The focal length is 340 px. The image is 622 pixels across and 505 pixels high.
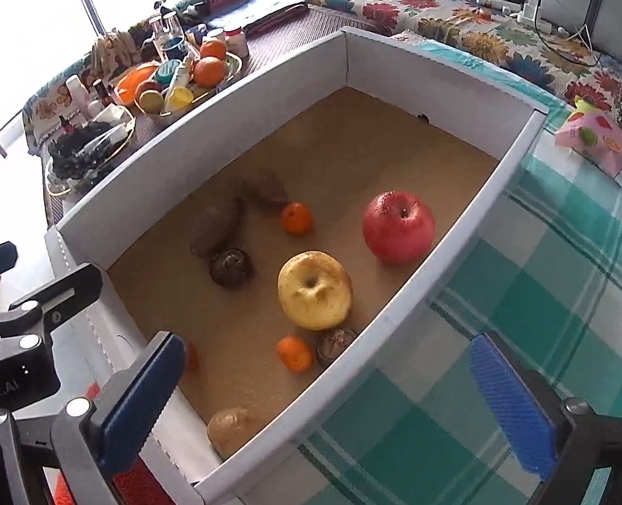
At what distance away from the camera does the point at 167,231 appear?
381 mm

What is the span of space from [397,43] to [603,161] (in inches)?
13.37

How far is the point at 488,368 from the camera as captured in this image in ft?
0.310

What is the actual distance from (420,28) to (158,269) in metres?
0.947

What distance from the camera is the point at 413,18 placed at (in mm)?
795

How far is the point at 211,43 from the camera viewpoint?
612mm

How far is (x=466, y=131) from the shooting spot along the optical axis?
0.381 metres

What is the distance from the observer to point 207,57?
57.8cm

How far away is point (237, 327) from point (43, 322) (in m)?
0.223

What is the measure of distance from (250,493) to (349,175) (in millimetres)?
352

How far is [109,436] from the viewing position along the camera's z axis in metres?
0.063

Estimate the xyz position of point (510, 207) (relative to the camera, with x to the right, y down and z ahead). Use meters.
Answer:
(0.231, -0.051, 0.341)

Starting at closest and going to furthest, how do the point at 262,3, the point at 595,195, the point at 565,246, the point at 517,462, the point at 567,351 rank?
the point at 517,462 < the point at 567,351 < the point at 565,246 < the point at 595,195 < the point at 262,3

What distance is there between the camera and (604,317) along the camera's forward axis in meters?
0.255

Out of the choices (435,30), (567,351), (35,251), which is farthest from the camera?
(435,30)

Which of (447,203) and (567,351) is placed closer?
(567,351)

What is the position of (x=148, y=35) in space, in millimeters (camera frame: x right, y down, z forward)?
(-572, -736, 885)

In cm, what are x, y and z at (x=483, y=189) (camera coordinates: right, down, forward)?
(13.6, -4.8, 23.8)

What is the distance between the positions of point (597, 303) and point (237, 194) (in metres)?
0.438

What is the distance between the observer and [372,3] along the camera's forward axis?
88.0 centimetres

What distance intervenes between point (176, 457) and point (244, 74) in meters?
0.764

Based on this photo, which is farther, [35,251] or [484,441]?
[35,251]

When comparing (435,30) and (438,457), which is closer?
(438,457)
